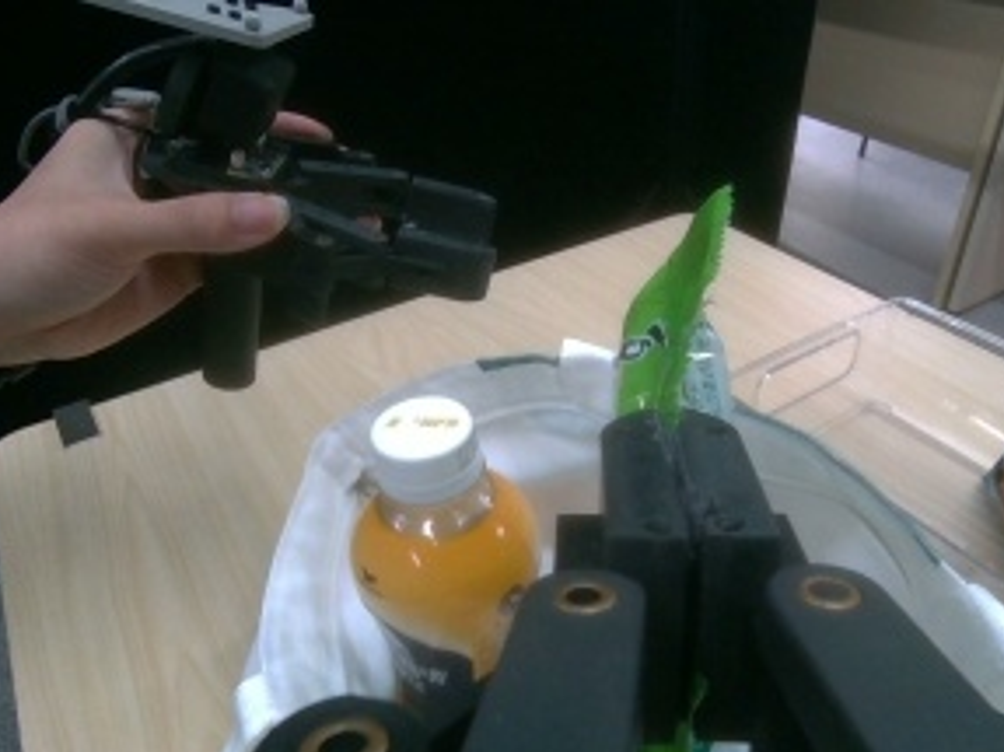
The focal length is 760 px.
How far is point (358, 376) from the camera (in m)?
0.528
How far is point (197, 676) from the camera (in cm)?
34.6
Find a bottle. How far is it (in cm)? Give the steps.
Pixel: (449, 526)
Edge pixels: (358, 589), (534, 520)
Span in pixels = sqrt((534 - 358)**2 + (589 - 520)**2) = 189 px
Actual span ~ 5.7 cm
Distance from the camera = focal length * actual span / span in pixels = 760 * 5.7 / 189 = 22.9 cm
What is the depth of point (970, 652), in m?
0.198
